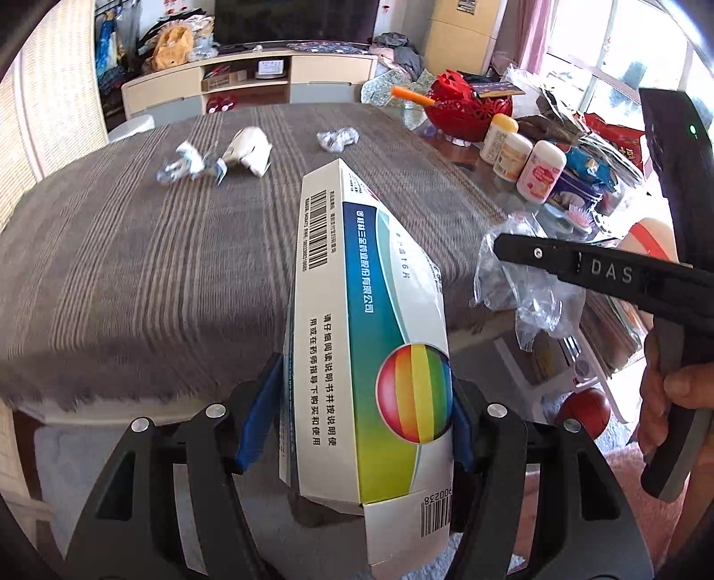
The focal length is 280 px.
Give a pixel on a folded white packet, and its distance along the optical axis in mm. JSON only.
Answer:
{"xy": [250, 152], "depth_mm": 286}

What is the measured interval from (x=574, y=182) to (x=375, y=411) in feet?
1.76

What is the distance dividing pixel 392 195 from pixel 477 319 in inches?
8.23

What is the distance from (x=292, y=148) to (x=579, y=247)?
378 mm

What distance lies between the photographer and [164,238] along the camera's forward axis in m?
0.22

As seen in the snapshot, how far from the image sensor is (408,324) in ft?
0.29

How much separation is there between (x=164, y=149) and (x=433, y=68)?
184.4cm

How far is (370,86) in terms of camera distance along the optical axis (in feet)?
4.34

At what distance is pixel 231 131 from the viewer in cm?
39.0

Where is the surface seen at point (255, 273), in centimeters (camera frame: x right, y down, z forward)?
(-8.3, -1.2, 21.3)

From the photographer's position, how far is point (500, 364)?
2.029ft

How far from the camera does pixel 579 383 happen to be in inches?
15.47

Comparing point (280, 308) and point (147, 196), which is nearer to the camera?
point (280, 308)

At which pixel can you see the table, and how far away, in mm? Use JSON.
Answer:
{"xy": [147, 268], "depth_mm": 198}

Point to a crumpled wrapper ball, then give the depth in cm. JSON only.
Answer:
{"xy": [337, 138], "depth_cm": 35.5}

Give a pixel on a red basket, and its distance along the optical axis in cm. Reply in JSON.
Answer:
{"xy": [464, 107], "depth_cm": 41.9}

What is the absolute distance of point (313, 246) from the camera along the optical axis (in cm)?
10.5

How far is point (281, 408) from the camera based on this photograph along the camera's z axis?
95 mm

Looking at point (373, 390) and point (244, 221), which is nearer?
point (373, 390)

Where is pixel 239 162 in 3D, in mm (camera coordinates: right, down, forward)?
(-141, -150, 283)

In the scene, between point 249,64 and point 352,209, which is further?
point 249,64
